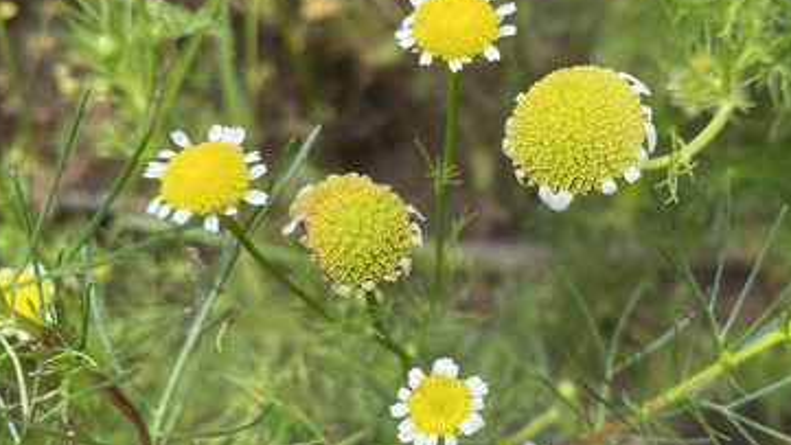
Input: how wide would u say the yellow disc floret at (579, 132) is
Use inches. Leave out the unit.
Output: 0.4
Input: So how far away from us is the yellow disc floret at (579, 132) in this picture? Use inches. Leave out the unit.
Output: 3.7
